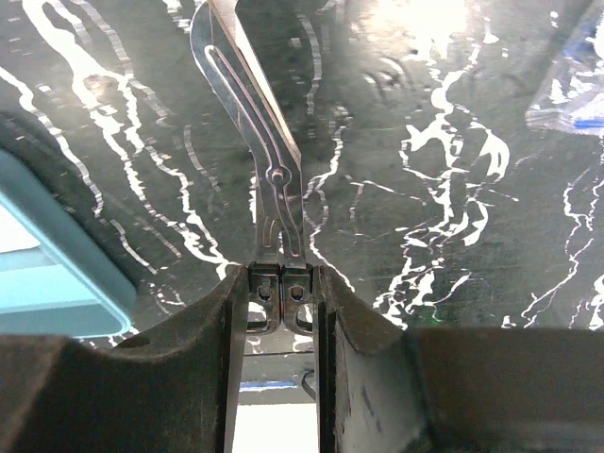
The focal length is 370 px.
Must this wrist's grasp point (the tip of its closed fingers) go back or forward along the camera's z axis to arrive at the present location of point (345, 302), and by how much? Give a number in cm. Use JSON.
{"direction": "back", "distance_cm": 5.0}

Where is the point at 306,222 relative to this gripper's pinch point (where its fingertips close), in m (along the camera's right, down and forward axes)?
(0.010, -0.021, 0.072)

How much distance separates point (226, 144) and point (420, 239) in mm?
128

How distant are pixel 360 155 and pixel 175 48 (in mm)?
96

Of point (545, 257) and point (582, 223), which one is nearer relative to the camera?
point (582, 223)

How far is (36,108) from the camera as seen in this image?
17.4cm

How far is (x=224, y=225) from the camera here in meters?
0.23

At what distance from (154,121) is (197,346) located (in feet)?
0.46

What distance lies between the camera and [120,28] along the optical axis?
147 millimetres

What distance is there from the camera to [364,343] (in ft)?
0.23

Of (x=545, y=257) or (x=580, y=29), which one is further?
(x=545, y=257)

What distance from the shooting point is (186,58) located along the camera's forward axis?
0.15m

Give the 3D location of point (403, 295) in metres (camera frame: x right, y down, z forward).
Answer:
(0.074, 0.048, 0.273)

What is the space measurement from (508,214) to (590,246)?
0.07 meters

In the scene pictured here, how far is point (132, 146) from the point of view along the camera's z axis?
0.616 feet

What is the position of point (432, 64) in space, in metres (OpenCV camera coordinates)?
(0.054, -0.069, 0.153)

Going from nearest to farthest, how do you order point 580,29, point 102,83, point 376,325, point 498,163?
point 376,325 < point 580,29 < point 102,83 < point 498,163

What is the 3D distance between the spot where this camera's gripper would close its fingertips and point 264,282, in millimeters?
10

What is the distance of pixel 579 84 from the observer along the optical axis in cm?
14.7

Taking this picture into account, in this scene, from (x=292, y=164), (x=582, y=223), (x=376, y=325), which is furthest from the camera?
(x=582, y=223)

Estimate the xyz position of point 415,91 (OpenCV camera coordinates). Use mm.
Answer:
(49, -61, 162)

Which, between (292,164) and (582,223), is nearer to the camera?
(292,164)

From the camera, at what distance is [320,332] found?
0.11m

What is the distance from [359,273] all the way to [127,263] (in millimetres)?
161

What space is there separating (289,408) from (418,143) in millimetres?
381

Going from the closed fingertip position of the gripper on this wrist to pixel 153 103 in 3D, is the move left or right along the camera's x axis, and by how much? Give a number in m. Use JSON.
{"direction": "left", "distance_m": 0.061}

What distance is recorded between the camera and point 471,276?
0.831 feet
